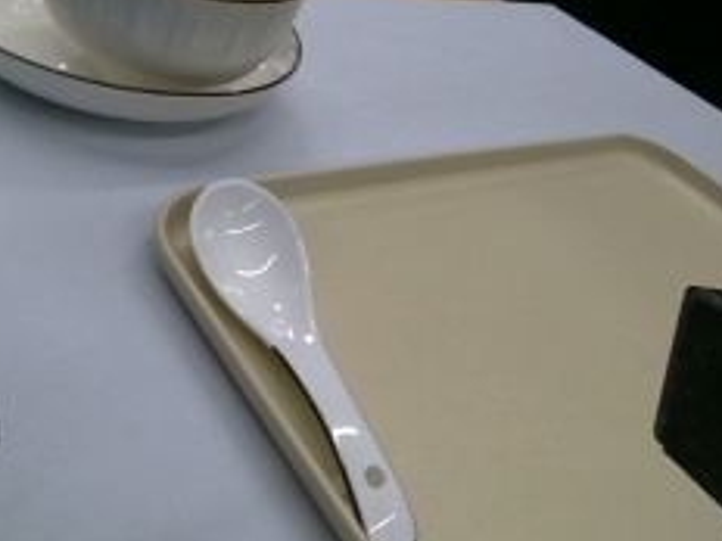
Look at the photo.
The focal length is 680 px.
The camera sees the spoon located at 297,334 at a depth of 21.8 cm.
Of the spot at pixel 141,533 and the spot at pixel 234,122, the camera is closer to the spot at pixel 141,533.
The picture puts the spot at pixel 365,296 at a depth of 26.0 cm.
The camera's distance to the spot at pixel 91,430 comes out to 17.6 cm.
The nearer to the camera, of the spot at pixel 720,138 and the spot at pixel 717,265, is the spot at pixel 717,265.
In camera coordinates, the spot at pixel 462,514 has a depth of 20.5 cm.
